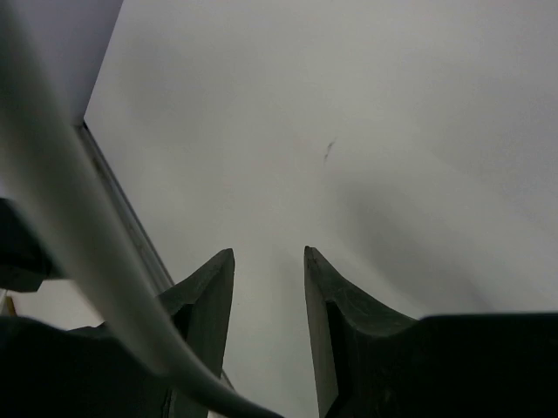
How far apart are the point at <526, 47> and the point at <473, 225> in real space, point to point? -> Around 0.083 m.
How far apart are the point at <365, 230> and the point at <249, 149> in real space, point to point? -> Around 0.120 m.
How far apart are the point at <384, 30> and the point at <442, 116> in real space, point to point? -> Around 0.067 m.
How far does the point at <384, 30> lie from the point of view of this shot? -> I'd say 0.202 m.
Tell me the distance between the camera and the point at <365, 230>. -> Roughly 0.200 m.
